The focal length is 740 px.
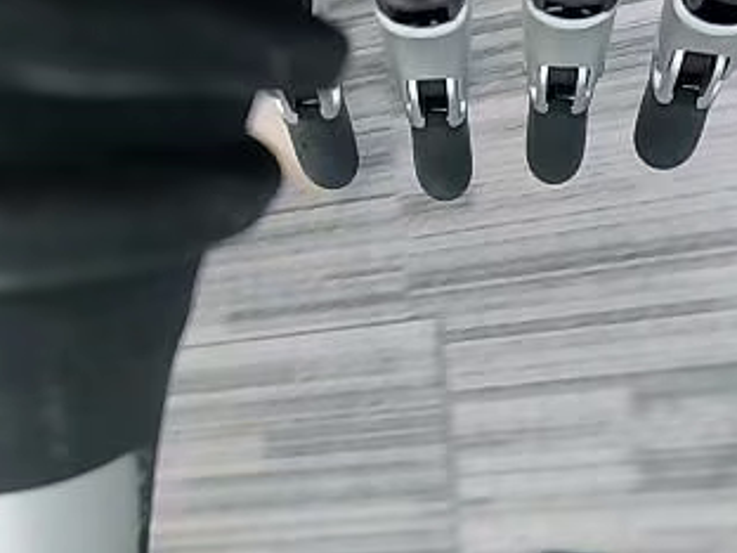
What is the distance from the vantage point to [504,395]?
624 millimetres

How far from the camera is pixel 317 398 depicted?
0.674 meters

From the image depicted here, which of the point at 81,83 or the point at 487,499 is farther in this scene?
the point at 487,499

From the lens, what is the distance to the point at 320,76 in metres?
0.084

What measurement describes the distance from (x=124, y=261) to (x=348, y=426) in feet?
2.018

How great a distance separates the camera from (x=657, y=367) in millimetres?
592

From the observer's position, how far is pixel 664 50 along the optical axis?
14.6 centimetres

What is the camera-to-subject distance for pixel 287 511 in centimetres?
66.2

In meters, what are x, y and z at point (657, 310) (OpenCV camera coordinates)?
(0.237, 0.029, 0.600)

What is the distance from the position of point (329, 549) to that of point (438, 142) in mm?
534

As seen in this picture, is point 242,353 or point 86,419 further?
point 242,353

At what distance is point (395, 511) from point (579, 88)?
1.711 ft

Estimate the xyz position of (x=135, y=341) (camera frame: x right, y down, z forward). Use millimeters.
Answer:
(-21, 6, 67)

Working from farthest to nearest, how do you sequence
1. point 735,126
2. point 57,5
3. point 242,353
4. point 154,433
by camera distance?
1. point 242,353
2. point 735,126
3. point 154,433
4. point 57,5

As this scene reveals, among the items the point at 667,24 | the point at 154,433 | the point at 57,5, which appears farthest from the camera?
the point at 667,24

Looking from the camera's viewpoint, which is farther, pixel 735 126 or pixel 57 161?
pixel 735 126

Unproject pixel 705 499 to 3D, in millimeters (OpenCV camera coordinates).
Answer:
(265, 176, 563)

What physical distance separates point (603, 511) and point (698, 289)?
0.645 feet

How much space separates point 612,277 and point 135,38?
60.2 centimetres

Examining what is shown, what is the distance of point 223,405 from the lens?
700 millimetres

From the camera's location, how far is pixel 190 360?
718 mm

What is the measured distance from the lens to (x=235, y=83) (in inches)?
2.58
